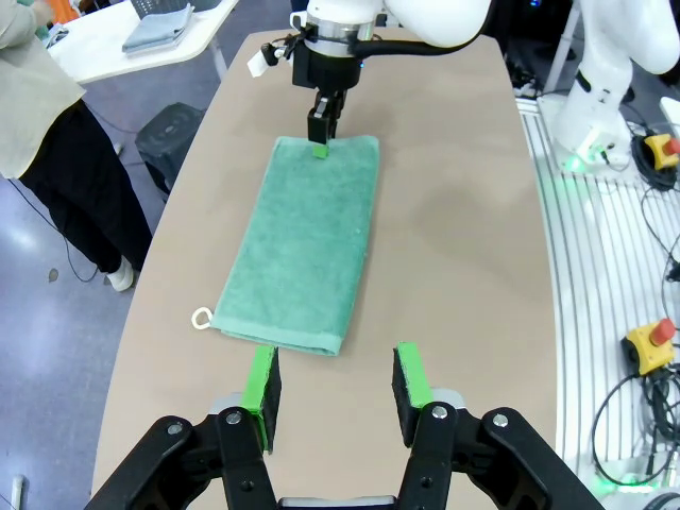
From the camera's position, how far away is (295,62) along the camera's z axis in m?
0.463

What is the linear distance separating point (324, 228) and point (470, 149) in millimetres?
276

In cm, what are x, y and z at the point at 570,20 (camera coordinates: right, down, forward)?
(110.1, -115.1, 131.5)

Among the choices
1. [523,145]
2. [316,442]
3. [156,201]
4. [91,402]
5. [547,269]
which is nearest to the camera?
[316,442]

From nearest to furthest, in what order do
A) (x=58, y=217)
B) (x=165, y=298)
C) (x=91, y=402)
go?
(x=165, y=298)
(x=58, y=217)
(x=91, y=402)

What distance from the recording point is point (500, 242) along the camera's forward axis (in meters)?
0.504

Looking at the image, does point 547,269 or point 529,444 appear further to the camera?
point 547,269

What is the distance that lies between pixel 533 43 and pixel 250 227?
251.0cm

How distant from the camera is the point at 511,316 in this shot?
1.498 feet

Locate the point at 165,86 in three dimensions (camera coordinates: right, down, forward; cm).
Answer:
(-112.6, -116.9, 217.7)

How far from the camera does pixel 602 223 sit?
650 millimetres

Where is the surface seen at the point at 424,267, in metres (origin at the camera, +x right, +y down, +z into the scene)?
(0.115, 0.003, 0.498)

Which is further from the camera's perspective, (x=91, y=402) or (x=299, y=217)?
(x=91, y=402)

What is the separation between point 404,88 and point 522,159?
0.838ft

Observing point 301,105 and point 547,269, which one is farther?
point 301,105

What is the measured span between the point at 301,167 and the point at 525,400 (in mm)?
461

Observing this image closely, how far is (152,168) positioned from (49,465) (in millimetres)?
1375

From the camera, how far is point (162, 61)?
83.3cm

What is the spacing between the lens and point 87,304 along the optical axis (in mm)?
1481

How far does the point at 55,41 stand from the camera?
111.7 centimetres

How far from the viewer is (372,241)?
0.522 m

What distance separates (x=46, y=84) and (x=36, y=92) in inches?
1.25

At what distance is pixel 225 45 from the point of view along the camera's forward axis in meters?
2.225
